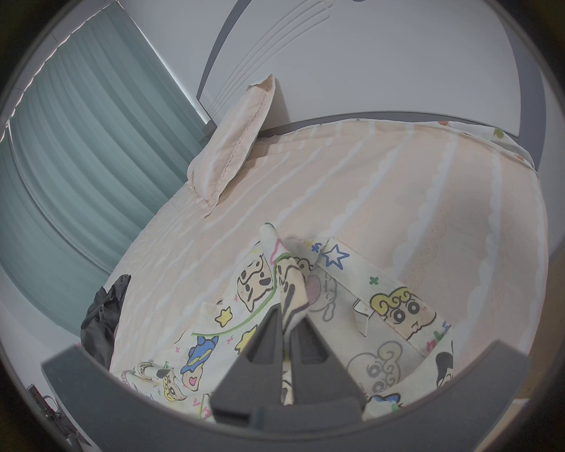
The offset in depth of the spot at column 257, row 151 relative to the spot at column 357, row 278 is 14.0 inches.
The range from the camera to the spot at column 342, row 276 is 4.9 inches.
The spot at column 165, row 243 sits 15.7 inches from the camera.
A straight line from the spot at column 165, row 243 to the spot at column 357, row 278 would be 20.2 inches long.
